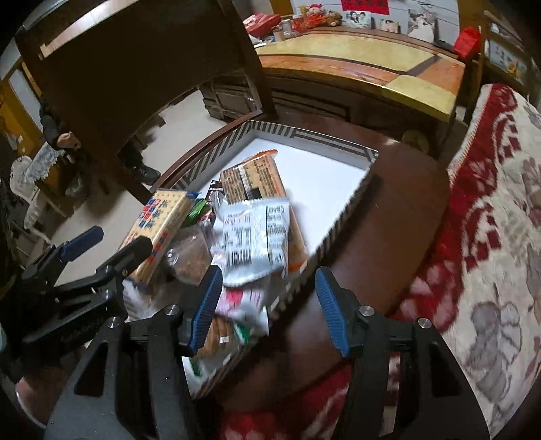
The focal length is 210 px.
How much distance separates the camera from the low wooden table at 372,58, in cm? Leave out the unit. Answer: 45.9
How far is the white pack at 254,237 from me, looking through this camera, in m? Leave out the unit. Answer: 0.161
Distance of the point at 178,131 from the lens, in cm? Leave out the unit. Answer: 145.1
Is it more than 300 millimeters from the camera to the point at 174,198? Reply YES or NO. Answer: NO
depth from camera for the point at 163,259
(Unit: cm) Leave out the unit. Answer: 19.4
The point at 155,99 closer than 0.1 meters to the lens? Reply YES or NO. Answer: NO
